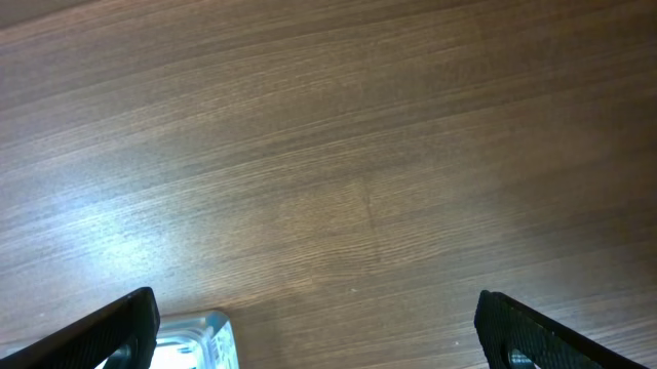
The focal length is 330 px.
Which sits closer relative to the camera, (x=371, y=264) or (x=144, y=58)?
(x=371, y=264)

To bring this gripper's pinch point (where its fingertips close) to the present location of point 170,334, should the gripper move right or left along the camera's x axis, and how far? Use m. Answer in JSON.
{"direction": "left", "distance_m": 0.133}

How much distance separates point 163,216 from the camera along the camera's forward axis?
36.3 centimetres

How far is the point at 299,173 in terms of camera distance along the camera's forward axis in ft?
1.189

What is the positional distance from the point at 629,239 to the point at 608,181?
6.4 cm

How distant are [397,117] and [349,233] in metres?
0.137

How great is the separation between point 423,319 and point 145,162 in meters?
0.346

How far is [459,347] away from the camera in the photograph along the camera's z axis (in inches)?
13.56

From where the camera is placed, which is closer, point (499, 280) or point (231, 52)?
point (499, 280)

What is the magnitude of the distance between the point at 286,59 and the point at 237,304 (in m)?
0.273

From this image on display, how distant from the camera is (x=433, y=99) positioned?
36.4 centimetres

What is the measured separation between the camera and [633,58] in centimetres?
36.1

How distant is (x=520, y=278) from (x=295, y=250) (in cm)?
24.0

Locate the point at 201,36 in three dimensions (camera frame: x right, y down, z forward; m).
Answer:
(-0.141, -0.167, 0.376)

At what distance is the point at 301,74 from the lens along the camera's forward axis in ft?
1.214

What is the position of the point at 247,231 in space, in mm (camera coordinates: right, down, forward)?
(-84, 52, 359)

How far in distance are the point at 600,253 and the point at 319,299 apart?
0.300 m

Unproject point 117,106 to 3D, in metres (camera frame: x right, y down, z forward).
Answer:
(-0.235, -0.087, 0.373)

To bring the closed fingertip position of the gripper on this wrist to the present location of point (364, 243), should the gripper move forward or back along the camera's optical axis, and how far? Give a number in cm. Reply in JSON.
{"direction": "forward", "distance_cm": 26.0}

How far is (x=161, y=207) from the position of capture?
1.194 ft

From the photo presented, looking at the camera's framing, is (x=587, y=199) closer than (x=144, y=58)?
Yes

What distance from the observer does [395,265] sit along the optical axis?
0.352m

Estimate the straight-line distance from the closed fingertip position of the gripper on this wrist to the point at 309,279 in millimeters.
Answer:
268

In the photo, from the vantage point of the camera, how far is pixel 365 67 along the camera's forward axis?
369mm

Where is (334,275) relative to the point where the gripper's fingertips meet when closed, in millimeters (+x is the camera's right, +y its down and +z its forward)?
(9, 63, 259)
